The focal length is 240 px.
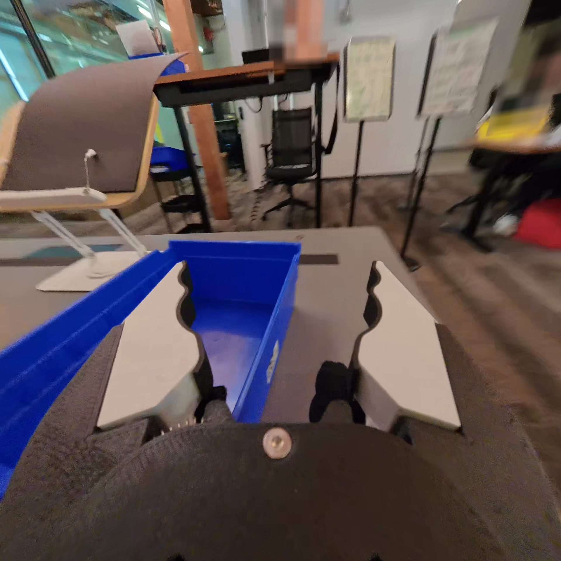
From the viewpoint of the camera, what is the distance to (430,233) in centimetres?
218.5

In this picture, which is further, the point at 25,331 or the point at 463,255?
the point at 463,255

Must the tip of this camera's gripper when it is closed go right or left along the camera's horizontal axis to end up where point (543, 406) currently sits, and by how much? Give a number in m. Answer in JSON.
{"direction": "right", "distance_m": 0.975}

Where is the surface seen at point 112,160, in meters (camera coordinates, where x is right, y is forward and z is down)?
(-0.283, 0.398, -0.202)

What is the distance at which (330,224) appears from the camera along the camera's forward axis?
8.350 feet

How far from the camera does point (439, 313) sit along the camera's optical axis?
1.31 metres

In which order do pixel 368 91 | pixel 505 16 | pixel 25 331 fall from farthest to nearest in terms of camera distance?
pixel 505 16 → pixel 368 91 → pixel 25 331

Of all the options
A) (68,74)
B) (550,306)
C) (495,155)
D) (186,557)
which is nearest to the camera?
(186,557)

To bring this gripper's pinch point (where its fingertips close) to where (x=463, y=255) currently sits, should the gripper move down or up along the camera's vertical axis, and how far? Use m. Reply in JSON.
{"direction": "up", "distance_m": 0.174}

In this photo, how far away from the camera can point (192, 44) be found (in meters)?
2.07

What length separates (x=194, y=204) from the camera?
215.4cm

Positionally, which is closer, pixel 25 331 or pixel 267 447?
pixel 267 447

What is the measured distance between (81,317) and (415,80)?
15.955 ft

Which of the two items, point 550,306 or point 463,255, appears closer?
point 550,306

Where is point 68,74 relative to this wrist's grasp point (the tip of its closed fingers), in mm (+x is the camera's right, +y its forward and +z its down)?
(-445, 342, -417)

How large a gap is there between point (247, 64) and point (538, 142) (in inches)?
69.19

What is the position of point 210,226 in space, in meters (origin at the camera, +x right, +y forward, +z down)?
(-0.664, 2.225, -0.507)

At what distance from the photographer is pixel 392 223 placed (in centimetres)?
243.2

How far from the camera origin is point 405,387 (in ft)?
0.21

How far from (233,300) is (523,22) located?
753.6 cm

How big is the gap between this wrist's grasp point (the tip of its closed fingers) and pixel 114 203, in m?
0.37

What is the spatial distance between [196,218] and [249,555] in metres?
3.36

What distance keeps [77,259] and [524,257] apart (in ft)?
8.39

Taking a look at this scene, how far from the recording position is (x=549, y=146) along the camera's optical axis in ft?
4.29

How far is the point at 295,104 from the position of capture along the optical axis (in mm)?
3737

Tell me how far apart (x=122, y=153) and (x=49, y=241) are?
55.8 centimetres

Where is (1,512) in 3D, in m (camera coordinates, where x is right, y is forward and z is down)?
(-0.051, 0.043, 0.042)
